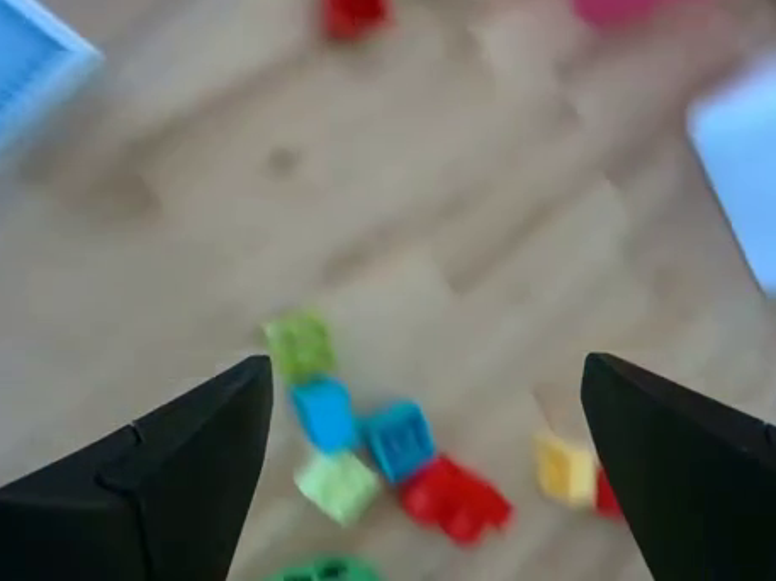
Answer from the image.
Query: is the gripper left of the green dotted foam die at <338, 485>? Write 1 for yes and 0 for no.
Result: 0
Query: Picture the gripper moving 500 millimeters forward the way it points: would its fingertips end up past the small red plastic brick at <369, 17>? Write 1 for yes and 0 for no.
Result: 1
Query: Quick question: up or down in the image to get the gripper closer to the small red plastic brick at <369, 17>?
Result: up
